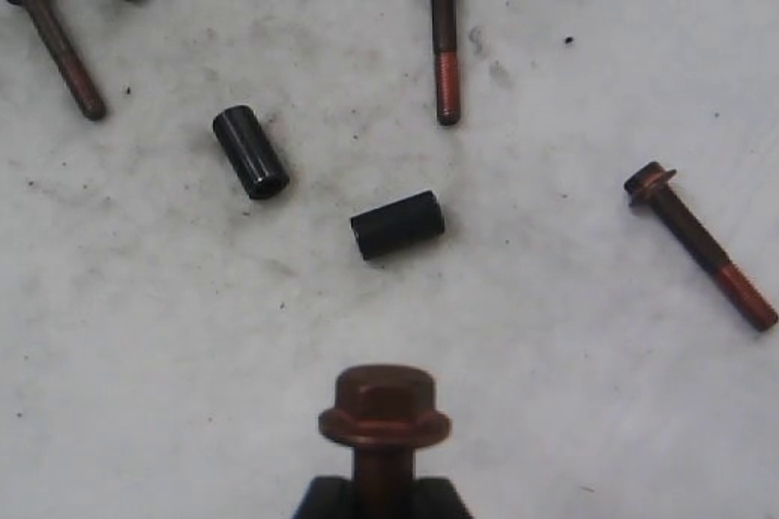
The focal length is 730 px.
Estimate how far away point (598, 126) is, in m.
0.297
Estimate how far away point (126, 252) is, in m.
0.300
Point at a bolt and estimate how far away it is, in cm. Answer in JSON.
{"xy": [649, 188], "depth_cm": 27.4}
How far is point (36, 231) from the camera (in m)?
0.304
